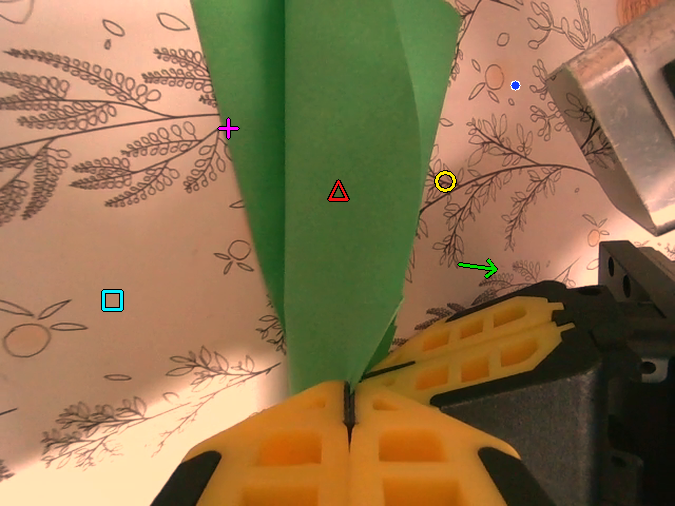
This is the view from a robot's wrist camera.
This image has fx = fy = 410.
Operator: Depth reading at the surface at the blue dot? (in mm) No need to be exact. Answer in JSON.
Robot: {"estimate_mm": 151}
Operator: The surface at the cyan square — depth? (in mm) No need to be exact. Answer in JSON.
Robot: {"estimate_mm": 100}
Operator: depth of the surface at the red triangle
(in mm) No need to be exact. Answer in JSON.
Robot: {"estimate_mm": 100}
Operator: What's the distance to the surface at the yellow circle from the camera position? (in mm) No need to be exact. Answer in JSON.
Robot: {"estimate_mm": 142}
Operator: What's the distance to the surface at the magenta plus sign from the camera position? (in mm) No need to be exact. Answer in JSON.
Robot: {"estimate_mm": 106}
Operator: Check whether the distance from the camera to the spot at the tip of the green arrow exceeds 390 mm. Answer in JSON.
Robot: {"estimate": false}
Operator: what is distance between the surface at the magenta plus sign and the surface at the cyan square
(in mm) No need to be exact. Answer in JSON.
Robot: {"estimate_mm": 52}
